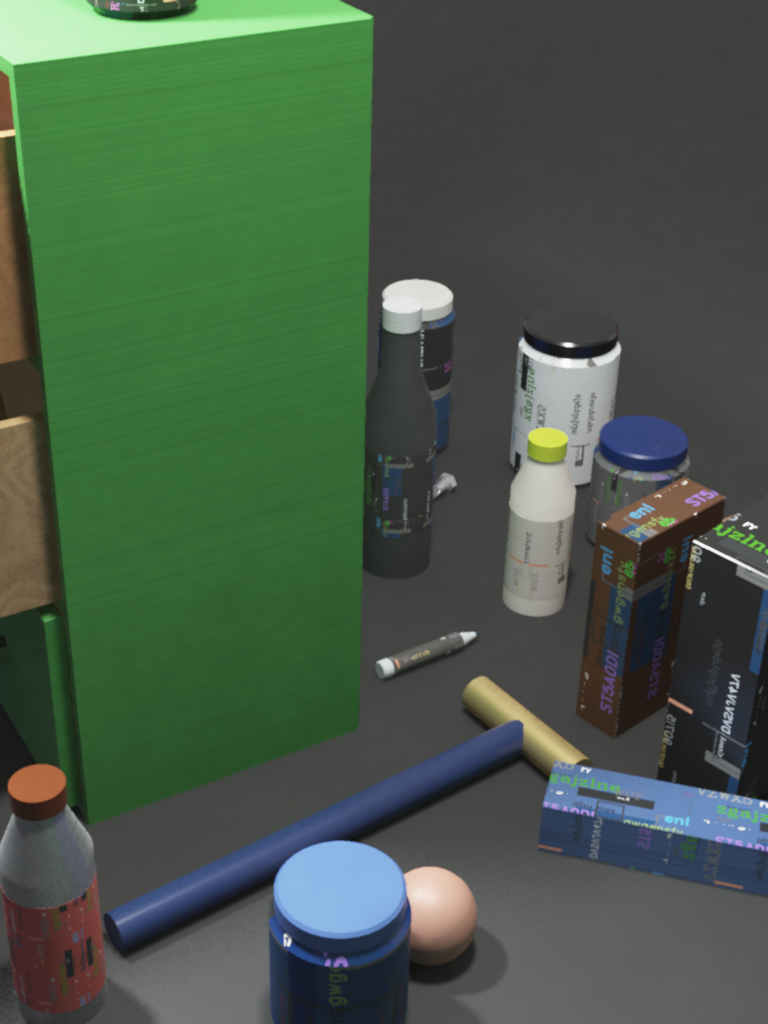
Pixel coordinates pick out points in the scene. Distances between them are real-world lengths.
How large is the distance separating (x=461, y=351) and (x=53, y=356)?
2.755ft

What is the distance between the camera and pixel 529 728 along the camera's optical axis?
1.09m

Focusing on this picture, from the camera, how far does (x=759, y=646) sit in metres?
0.97

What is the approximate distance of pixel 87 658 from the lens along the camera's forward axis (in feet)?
3.18

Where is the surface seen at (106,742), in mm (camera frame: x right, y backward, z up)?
(-178, -1010, -148)

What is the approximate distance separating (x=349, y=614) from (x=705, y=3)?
2206 millimetres

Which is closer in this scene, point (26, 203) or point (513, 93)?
point (26, 203)

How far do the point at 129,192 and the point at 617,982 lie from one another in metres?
0.54

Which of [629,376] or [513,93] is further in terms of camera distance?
[513,93]

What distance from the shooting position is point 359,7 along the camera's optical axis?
284.1cm

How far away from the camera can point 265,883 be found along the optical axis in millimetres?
996

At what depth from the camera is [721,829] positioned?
3.253ft

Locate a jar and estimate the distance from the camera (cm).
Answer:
[339, 937], 82.9 cm

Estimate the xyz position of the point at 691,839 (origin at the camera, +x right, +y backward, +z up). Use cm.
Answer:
(19.3, -98.8, -20.5)

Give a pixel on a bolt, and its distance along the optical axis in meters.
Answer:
(444, 484), 1.398 meters

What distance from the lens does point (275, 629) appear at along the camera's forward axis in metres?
1.04

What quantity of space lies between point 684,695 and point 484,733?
0.14 meters

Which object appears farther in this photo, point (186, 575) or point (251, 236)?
point (186, 575)

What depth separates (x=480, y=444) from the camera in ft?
4.87
